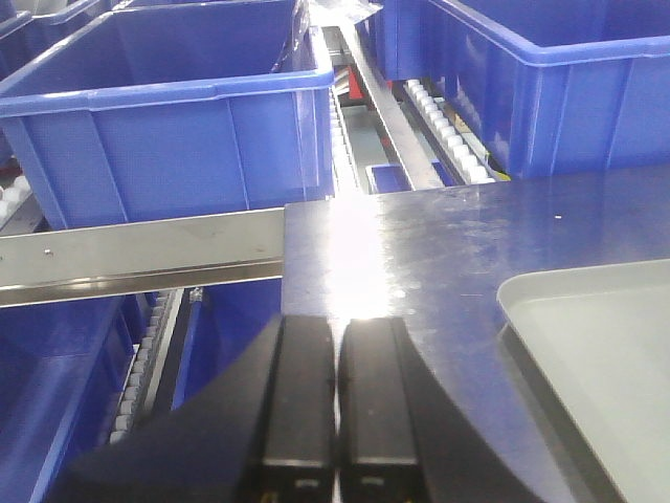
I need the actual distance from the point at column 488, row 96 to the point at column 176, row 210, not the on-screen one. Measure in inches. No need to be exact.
16 inches.
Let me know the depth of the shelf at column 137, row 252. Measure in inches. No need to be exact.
24 inches.
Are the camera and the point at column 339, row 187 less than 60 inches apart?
Yes.
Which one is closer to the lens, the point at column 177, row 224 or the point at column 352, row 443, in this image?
The point at column 352, row 443.
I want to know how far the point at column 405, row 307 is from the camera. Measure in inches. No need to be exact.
15 inches.
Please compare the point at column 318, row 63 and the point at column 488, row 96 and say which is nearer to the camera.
The point at column 318, row 63.
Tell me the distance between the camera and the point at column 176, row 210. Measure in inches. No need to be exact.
23 inches.
